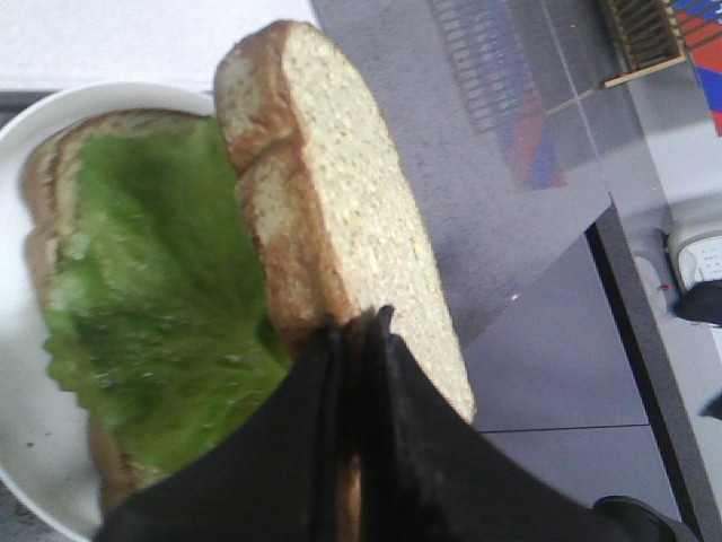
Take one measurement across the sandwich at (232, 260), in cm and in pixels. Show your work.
Actual size ≈ 12.3 cm
Endpoints: (44, 314), (416, 209)
Size in pixels = sqrt((416 - 44)^2 + (314 - 209)^2) = 387 px
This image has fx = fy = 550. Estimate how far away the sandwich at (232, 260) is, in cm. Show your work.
Distance from the camera = focal length * actual size / size in pixels = 550 * 12.3 / 387 = 17.5 cm
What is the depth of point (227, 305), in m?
0.190
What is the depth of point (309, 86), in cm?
13.1
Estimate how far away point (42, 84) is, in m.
0.208
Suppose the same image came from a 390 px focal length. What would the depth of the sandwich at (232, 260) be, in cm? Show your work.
Distance from the camera = focal length * actual size / size in pixels = 390 * 12.3 / 387 = 12.4 cm
